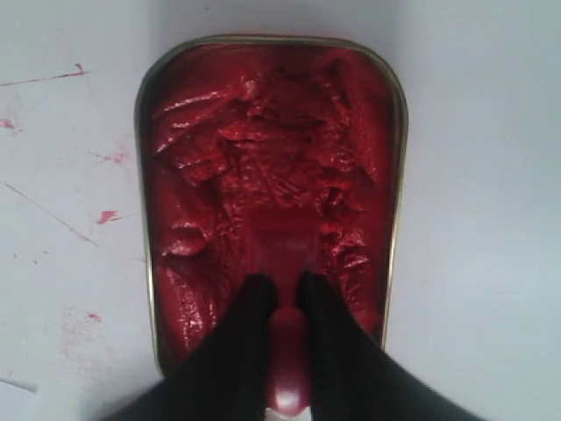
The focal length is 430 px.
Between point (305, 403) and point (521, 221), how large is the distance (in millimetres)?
118

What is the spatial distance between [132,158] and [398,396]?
0.457 feet

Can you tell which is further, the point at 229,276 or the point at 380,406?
the point at 229,276

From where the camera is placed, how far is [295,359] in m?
0.101

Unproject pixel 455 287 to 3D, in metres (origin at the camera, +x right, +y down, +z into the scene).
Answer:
(0.072, 0.039, 0.177)

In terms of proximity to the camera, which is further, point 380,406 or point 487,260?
point 487,260

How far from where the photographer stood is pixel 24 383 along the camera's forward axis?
0.185 meters

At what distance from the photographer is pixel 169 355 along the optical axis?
17.9 cm

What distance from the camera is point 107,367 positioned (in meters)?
0.185

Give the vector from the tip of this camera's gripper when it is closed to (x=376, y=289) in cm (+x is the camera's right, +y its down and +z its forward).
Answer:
(3.8, 0.9, 5.8)

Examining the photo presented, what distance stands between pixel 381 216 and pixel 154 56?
0.106 metres

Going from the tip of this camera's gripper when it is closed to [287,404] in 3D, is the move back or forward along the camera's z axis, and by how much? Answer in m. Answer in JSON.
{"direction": "back", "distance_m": 0.020}

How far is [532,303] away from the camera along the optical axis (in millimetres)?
182

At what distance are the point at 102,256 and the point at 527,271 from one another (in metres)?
0.174

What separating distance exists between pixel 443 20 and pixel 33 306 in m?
0.189

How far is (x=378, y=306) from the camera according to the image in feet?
0.590

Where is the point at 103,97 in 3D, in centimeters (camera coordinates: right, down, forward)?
(-6.7, -3.6, 16.6)

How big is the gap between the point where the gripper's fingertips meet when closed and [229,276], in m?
0.055

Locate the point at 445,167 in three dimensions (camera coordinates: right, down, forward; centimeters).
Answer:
(6.3, -0.9, 16.3)

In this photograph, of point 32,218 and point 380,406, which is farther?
point 32,218

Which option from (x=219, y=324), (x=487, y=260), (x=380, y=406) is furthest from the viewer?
(x=487, y=260)

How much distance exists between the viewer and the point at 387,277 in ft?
0.579

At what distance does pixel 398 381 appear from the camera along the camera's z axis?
6.9 centimetres

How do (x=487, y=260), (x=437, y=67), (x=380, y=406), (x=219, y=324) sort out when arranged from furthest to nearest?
1. (x=487, y=260)
2. (x=437, y=67)
3. (x=219, y=324)
4. (x=380, y=406)

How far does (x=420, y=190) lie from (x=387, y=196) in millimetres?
13

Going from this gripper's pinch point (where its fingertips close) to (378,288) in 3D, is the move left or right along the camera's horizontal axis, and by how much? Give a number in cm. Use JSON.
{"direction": "right", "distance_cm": 3.9}

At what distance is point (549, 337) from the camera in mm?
188
